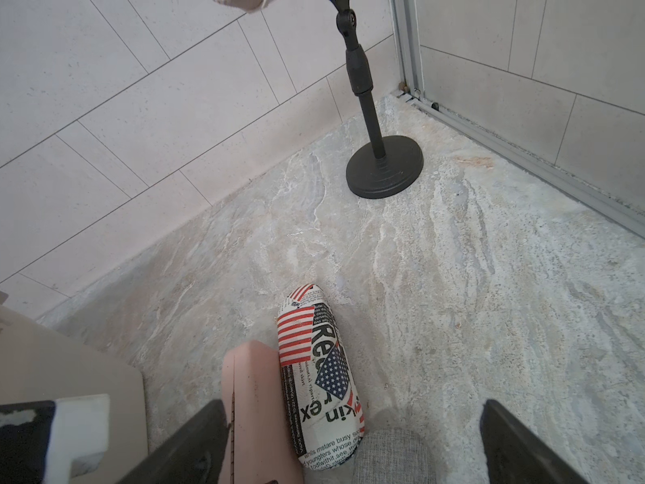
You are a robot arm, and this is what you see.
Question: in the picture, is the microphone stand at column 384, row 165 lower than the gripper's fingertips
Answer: No.

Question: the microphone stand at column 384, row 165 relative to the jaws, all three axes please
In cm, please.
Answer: Right 4.6 centimetres; up 2.4 centimetres; forward 33.5 centimetres.

